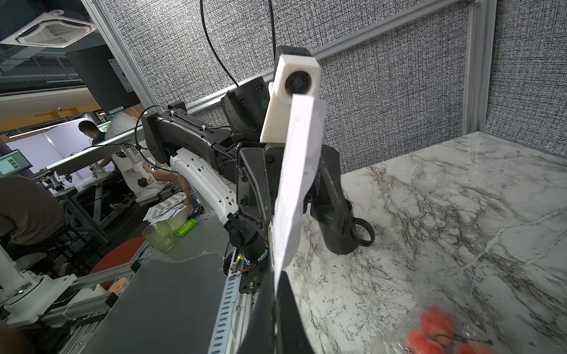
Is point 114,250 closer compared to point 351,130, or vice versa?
point 351,130

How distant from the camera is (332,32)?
0.628m

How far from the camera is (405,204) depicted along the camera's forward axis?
0.531 meters

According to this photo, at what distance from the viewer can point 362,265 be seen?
1.423 feet

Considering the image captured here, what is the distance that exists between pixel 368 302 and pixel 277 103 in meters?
0.387

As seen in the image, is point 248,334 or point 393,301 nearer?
point 248,334

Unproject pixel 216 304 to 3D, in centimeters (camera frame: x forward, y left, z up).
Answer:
(48.3, 14.5, -30.2)

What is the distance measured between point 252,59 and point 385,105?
496 millimetres

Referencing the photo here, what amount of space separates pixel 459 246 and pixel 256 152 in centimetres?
45.9

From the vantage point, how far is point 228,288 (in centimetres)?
51.0

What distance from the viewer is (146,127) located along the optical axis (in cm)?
41.6

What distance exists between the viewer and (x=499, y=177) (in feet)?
1.612

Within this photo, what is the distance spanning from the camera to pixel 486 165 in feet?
1.772

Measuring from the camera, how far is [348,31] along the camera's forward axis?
0.625 meters

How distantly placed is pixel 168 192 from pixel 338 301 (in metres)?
1.238

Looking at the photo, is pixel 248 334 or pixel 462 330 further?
pixel 462 330

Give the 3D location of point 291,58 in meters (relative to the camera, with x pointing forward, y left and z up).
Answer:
(0.159, -0.012, 0.085)
